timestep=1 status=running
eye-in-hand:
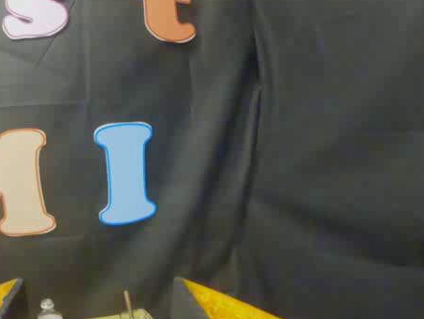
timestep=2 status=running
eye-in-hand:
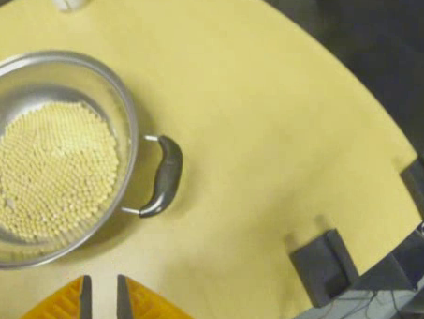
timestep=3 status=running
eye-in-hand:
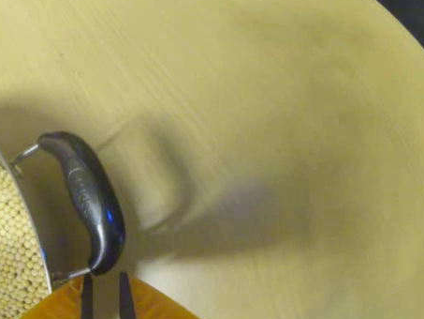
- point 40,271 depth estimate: 183 mm
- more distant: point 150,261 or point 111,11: point 111,11
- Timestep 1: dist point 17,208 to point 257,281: 787 mm
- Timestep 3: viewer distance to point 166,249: 182 mm
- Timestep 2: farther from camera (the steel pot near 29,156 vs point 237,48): point 237,48
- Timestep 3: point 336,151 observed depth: 186 mm
